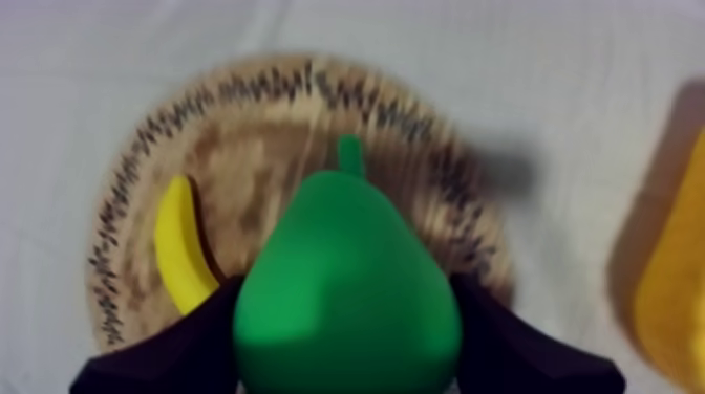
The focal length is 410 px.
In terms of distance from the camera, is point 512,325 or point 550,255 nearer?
point 512,325

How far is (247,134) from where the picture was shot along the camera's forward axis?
25.8 centimetres

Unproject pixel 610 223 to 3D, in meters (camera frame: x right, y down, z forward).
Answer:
(0.161, 0.016, 0.233)

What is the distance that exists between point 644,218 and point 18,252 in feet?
1.705

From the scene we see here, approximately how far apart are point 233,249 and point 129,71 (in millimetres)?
175

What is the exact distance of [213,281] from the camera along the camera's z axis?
233 millimetres

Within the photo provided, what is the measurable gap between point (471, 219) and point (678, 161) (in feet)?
0.556

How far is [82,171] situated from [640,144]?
0.428 meters

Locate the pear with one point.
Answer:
(346, 284)

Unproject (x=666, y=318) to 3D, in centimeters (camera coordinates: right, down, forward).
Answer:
(16.0, 6.3, 16.5)

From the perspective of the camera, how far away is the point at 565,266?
0.765ft

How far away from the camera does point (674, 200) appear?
0.747 ft

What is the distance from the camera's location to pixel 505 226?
240 millimetres

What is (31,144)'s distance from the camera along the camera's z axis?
0.954ft

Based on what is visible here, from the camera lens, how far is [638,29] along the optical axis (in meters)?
0.241

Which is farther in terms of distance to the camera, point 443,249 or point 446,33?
point 446,33

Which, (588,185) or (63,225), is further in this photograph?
(63,225)

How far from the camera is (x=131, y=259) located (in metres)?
0.259
